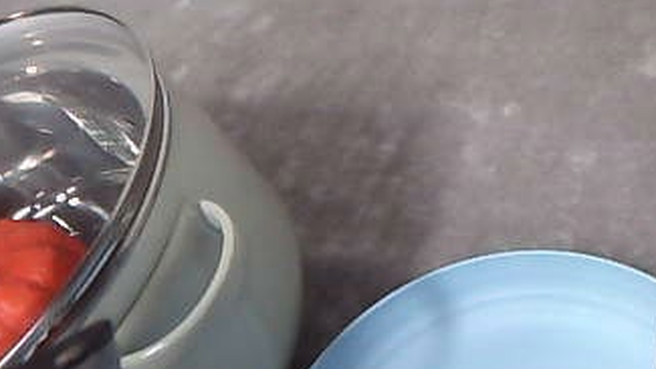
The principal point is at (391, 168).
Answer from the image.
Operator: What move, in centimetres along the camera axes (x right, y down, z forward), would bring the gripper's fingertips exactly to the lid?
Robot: -18.0, -4.4, 32.6
